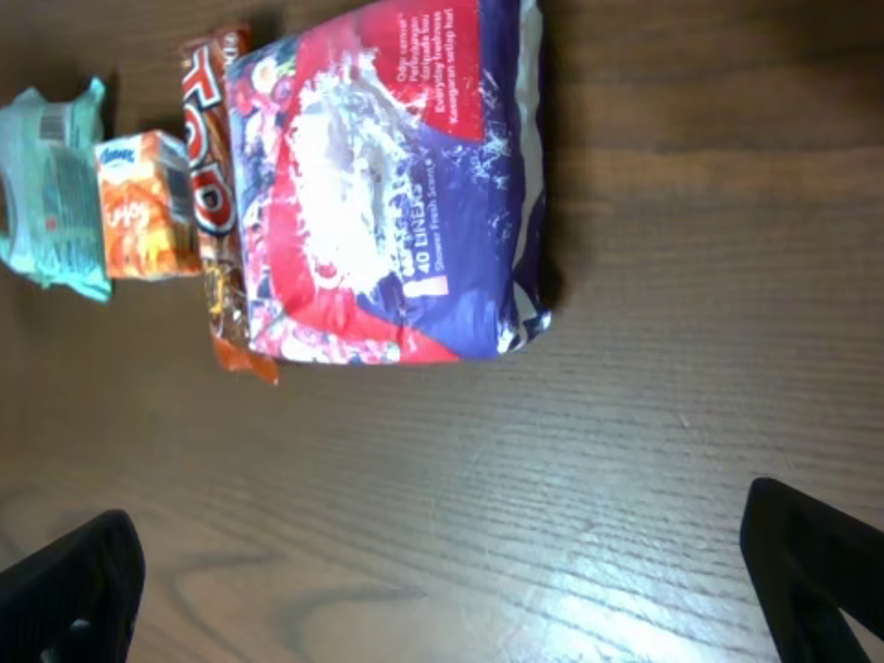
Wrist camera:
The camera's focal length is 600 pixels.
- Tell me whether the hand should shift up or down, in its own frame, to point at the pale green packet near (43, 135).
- up
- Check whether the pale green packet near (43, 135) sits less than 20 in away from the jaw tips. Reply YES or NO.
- YES
